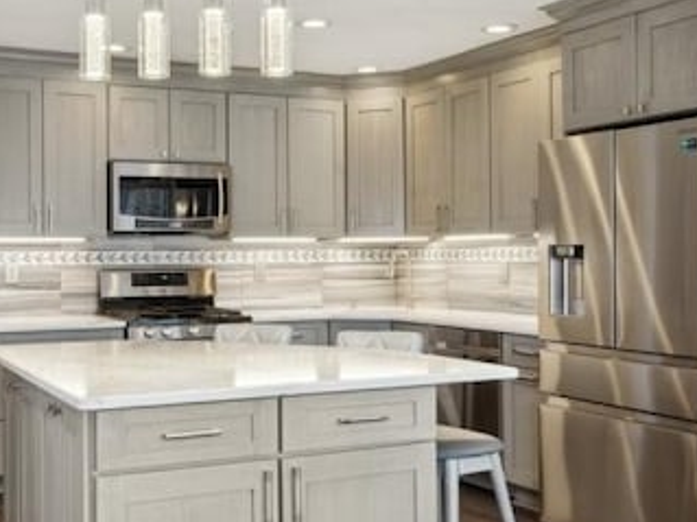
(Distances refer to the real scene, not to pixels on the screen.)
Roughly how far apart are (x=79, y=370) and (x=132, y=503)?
54 cm

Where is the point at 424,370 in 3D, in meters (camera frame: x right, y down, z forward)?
(0.22, 0.33, 2.94)

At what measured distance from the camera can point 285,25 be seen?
8.88 ft

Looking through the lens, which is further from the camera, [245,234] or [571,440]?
[245,234]

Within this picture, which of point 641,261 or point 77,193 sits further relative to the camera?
point 77,193

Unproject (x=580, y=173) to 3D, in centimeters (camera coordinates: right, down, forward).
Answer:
(98, -38, 428)

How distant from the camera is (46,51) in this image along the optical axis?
5236 mm

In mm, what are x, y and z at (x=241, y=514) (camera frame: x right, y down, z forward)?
(-293, 689, 2631)

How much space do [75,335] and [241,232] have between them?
4.30 ft

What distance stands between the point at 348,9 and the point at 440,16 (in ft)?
1.57

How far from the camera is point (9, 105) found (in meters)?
5.18

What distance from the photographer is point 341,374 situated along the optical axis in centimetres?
281

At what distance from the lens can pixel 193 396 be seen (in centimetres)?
249

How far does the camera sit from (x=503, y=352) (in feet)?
16.3

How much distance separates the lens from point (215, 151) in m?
5.86

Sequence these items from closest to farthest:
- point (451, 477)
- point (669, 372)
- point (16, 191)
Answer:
point (451, 477) < point (669, 372) < point (16, 191)

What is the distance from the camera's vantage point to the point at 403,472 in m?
2.91

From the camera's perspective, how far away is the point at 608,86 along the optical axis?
4.25 meters

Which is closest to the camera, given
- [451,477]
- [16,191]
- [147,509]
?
[147,509]

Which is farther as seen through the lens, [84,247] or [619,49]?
[84,247]

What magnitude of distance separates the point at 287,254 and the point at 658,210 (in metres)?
3.05

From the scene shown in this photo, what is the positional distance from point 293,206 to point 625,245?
8.39 ft

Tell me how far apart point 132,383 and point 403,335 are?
1.47 metres
